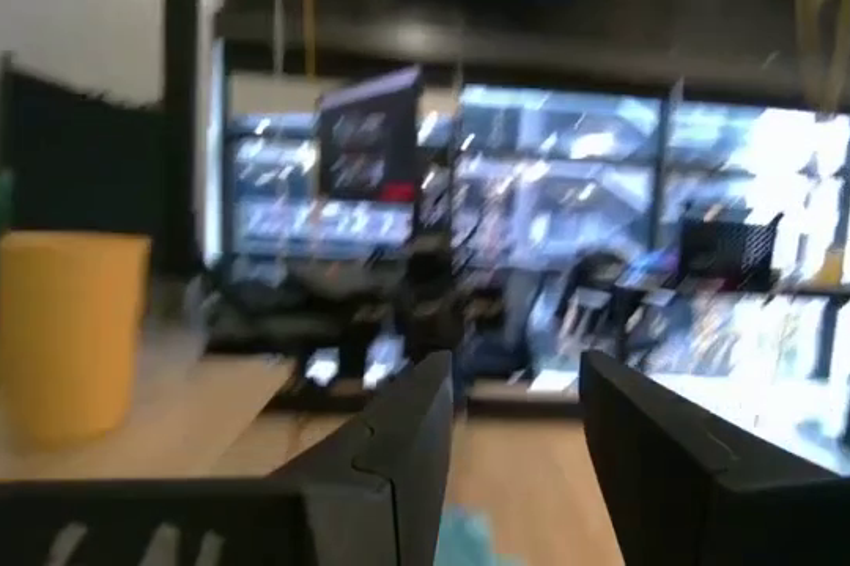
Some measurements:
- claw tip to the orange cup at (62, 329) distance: 308 mm
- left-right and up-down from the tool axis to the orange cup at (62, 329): 248 mm to the left and 70 mm down
